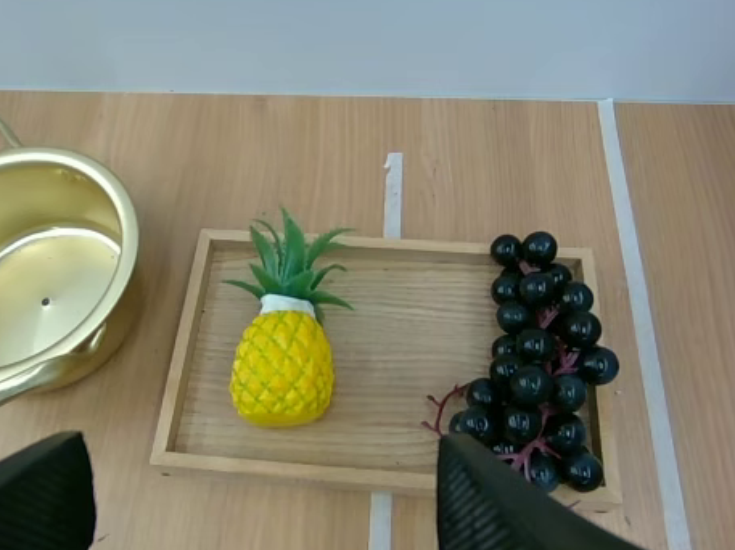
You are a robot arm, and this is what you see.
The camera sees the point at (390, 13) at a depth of 44 centimetres.
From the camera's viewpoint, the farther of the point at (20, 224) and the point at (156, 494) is the point at (20, 224).
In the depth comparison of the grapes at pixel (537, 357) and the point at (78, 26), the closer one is the grapes at pixel (537, 357).
